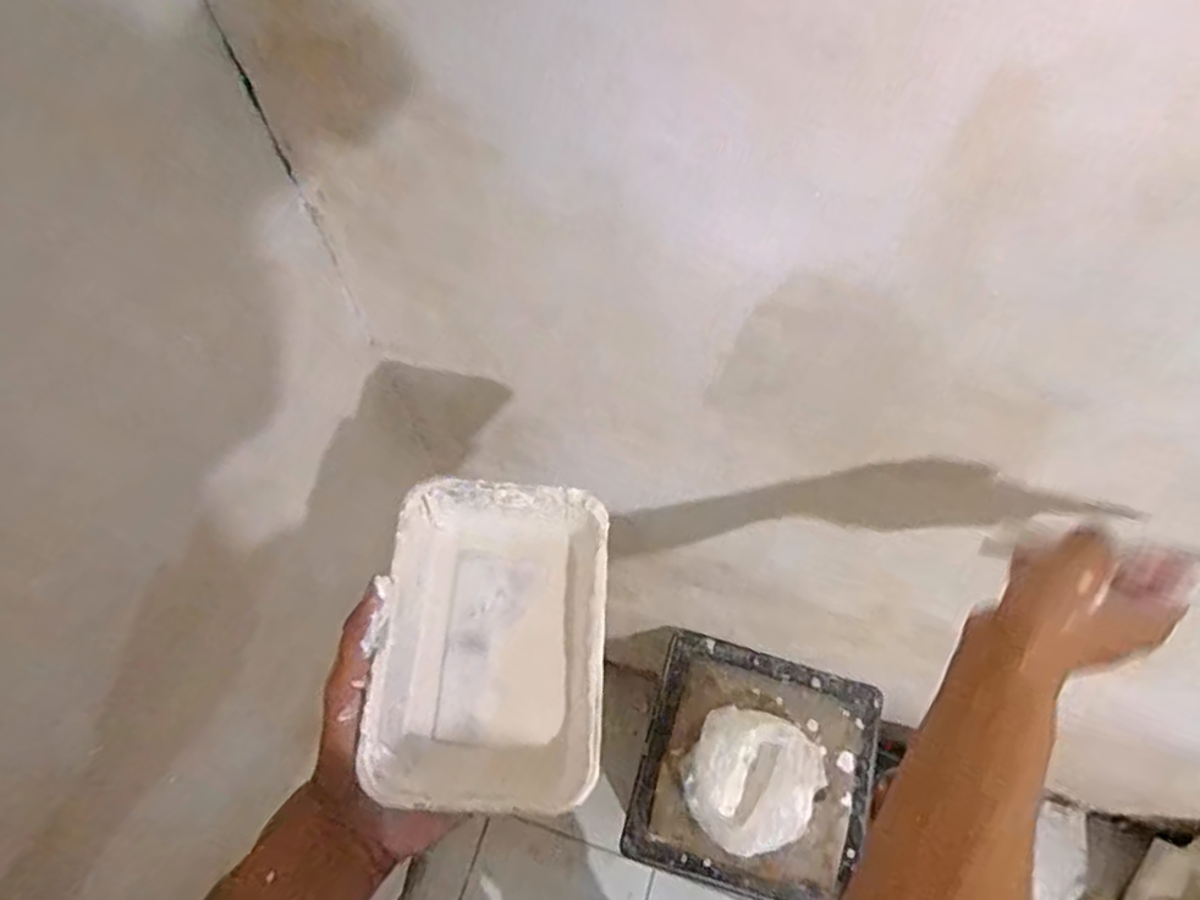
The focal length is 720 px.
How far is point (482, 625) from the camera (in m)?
0.37
